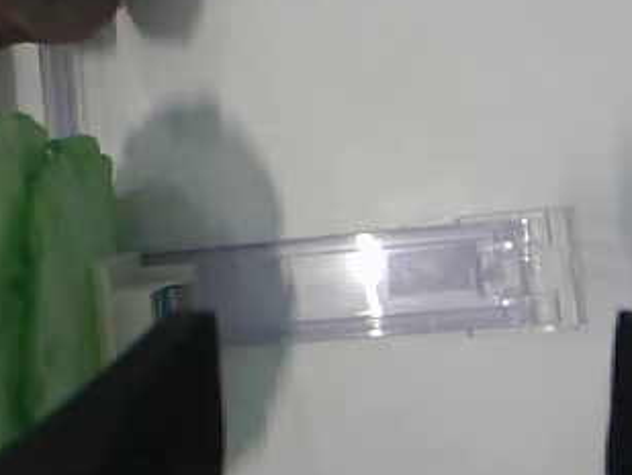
1. So is point (x=504, y=367) further from the camera than 400 millimetres, would you say? Reply YES or NO.
NO
2. Depth to point (x=68, y=430), please. Give it in mm. Roughly is fine.
Depth: 93 millimetres.
3. Is the gap between the camera and point (x=379, y=263) smaller than 800 millimetres? Reply YES or NO.
YES
